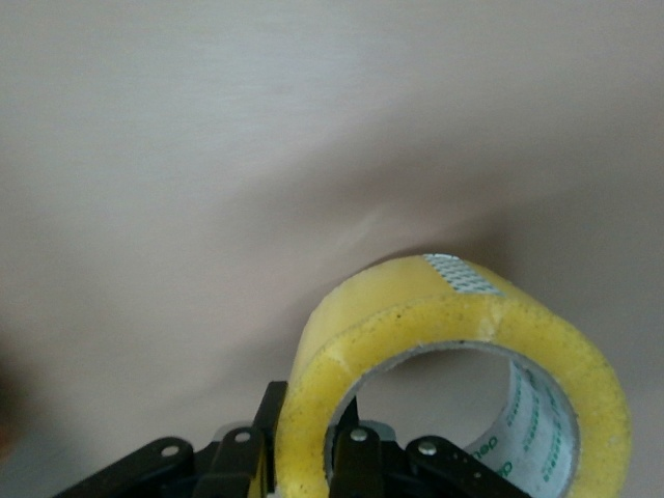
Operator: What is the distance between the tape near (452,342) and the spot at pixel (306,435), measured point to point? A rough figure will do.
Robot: 5cm
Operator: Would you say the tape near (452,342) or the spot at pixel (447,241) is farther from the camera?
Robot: The spot at pixel (447,241)
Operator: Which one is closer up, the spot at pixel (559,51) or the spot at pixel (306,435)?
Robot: The spot at pixel (306,435)
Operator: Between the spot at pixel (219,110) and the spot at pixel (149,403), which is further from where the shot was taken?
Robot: The spot at pixel (149,403)
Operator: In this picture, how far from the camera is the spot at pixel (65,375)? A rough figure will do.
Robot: 20cm
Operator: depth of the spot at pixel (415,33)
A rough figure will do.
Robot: 15cm
